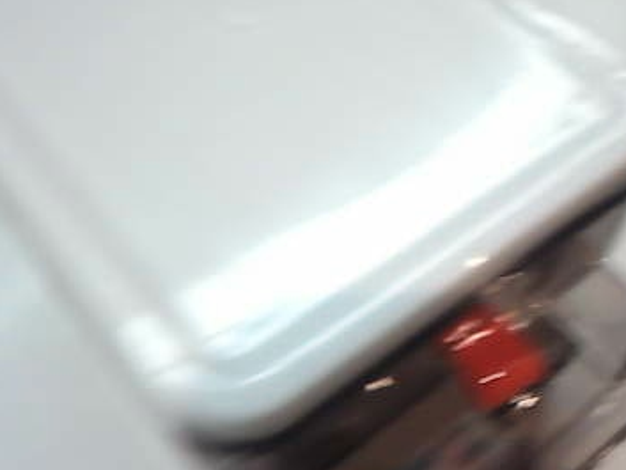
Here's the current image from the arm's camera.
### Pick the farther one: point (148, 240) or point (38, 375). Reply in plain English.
Of point (148, 240) and point (38, 375), the more distant from the viewpoint is point (38, 375).

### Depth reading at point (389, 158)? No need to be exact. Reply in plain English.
Point (389, 158) sits 17 cm from the camera.

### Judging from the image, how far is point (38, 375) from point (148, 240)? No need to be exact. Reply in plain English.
Point (38, 375) and point (148, 240) are 18 cm apart.

